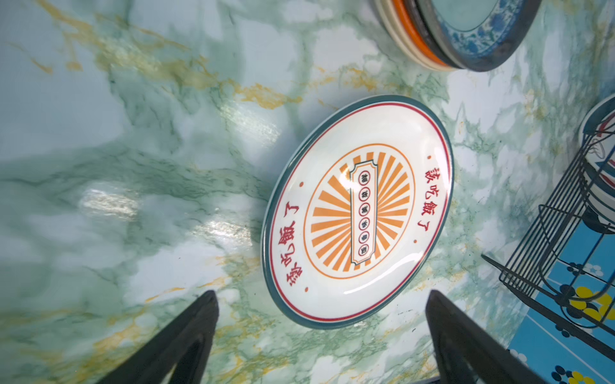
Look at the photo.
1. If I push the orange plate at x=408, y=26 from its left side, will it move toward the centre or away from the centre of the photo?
Away from the centre
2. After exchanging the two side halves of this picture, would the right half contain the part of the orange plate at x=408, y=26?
No
